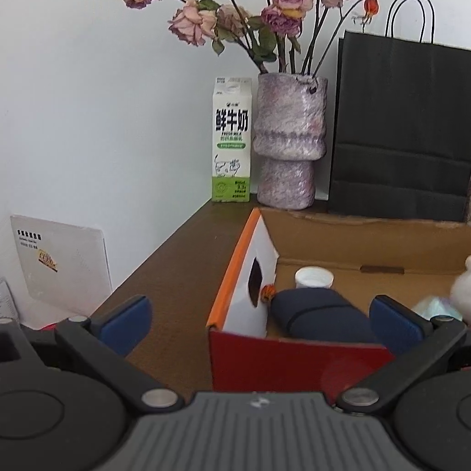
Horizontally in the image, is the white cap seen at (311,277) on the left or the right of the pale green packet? left
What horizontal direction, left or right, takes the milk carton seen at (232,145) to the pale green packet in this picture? right
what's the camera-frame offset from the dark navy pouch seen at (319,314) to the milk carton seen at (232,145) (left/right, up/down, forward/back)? left 0.099 metres, up 0.205 metres, forward 0.359 metres
